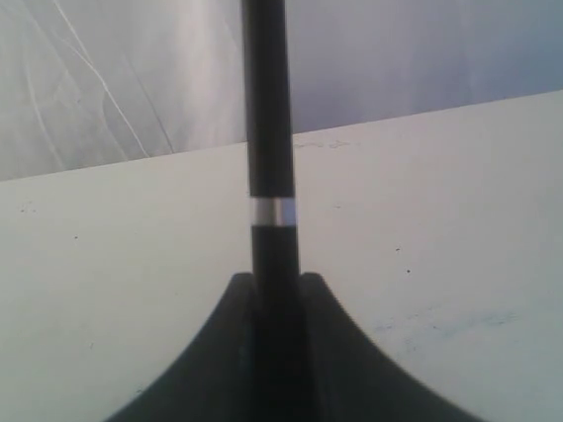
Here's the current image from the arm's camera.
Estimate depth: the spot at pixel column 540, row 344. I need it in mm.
About 295 millimeters.
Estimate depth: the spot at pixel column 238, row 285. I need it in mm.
About 118 millimeters.
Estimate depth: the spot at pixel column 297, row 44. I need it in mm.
About 567 millimeters.
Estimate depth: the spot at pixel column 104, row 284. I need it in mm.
About 460 millimeters.
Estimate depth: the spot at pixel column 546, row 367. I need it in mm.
About 285 millimeters.
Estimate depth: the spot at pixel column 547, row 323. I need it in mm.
About 303 millimeters.
